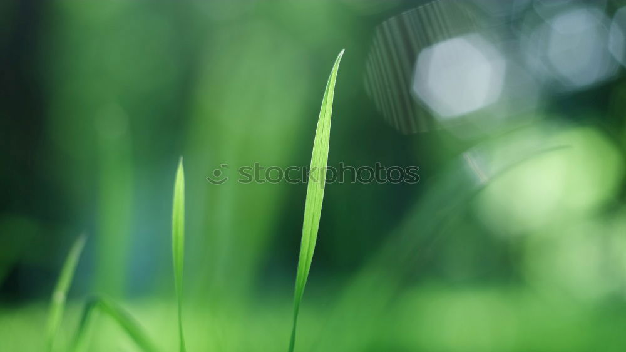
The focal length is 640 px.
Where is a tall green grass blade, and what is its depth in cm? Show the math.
Position in the image: (62, 290)
Opposite edges: (47, 349), (80, 235)
Apparent span = √((80 - 47)² + (349 - 235)²) = 119 px
Physical span ≈ 3.5 cm
Distance from the camera = focal length · physical span / apparent span = 640 · 3.5 / 119 = 18.8 cm
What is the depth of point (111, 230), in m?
0.27
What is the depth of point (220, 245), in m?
0.24
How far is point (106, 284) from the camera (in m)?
0.28
